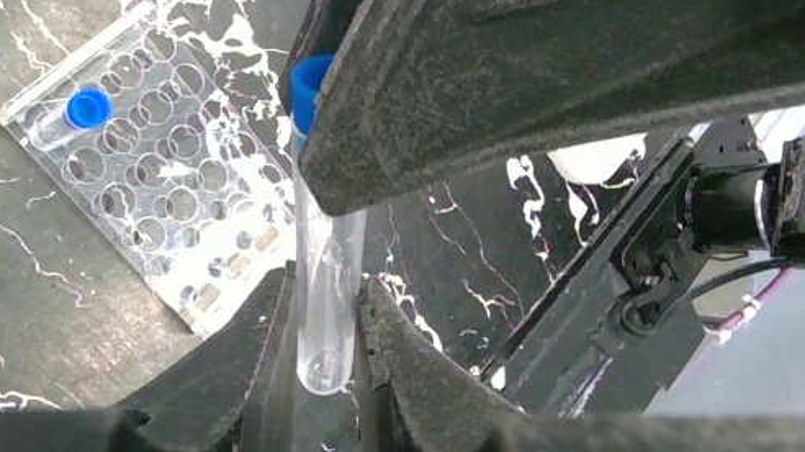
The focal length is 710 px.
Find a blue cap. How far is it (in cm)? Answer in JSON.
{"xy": [306, 76], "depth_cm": 10.9}
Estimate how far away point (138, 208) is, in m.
0.324
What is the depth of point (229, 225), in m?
0.346
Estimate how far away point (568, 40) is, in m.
0.090
